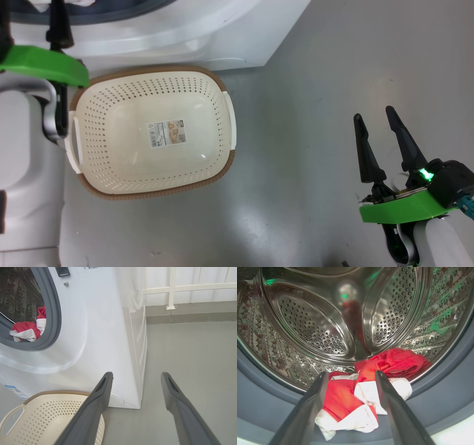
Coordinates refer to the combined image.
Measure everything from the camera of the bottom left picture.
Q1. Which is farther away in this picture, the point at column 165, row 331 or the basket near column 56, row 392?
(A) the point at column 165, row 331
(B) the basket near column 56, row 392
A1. (A)

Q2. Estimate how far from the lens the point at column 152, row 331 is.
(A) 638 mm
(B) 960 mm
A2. (B)

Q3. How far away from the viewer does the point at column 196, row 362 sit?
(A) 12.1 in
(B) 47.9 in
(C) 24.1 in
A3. (C)

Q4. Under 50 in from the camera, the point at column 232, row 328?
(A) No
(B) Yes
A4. (B)

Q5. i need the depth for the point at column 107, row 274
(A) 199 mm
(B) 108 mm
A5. (A)

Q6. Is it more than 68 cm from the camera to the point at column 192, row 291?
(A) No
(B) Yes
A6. (B)

